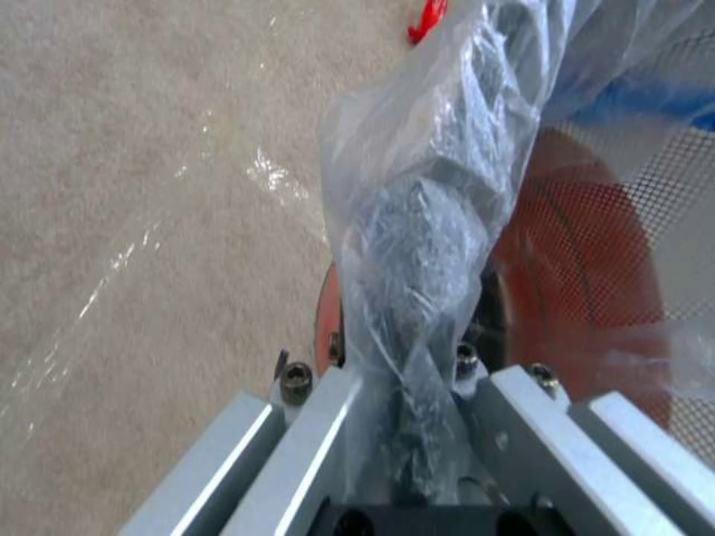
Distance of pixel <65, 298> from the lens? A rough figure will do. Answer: The image puts pixel <65, 298> at a depth of 376 mm.
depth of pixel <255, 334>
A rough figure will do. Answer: The depth of pixel <255, 334> is 452 mm.
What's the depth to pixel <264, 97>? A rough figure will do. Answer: Pixel <264, 97> has a depth from the camera of 550 mm.
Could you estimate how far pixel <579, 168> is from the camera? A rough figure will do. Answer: From the viewpoint of this photo, pixel <579, 168> is 182 mm away.
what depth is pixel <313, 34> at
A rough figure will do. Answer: The distance between the camera and pixel <313, 34> comes out to 631 mm.
